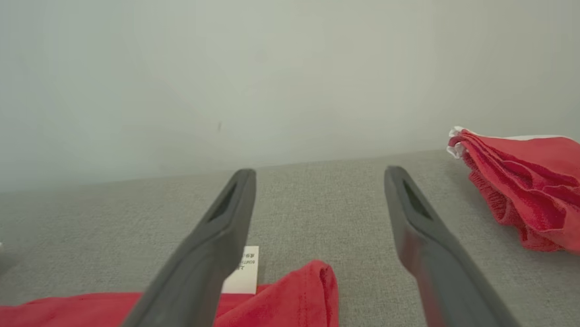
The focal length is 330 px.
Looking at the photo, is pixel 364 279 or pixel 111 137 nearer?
pixel 364 279

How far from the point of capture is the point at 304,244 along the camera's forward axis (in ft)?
0.88

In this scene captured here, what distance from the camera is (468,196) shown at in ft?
0.97

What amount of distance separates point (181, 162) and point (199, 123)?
82 mm

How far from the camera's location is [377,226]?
0.908 feet

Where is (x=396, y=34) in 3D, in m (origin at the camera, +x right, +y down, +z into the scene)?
(0.156, -0.189, 0.459)

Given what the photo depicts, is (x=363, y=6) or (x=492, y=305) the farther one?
(x=363, y=6)

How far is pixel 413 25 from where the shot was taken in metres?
0.45

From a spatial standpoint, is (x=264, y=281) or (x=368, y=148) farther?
(x=368, y=148)

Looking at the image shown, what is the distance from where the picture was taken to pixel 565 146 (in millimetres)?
281

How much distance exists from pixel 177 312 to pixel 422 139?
1.743ft

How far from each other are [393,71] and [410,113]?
0.248ft

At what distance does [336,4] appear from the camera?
0.45m

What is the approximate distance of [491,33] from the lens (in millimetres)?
444

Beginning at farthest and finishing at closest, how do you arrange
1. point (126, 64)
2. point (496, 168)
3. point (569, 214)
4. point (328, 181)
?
point (126, 64) > point (328, 181) > point (496, 168) > point (569, 214)

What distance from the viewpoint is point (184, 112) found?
546mm

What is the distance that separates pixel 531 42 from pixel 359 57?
261 mm

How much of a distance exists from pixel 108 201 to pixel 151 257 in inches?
5.39

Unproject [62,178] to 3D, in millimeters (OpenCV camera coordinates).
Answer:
(-402, 26, 625)

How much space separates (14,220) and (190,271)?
1.317 feet

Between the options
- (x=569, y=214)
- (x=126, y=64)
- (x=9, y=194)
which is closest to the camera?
(x=569, y=214)

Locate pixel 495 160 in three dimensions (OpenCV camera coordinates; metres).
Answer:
(0.172, -0.002, 0.251)

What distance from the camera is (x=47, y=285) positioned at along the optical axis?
10.66 inches
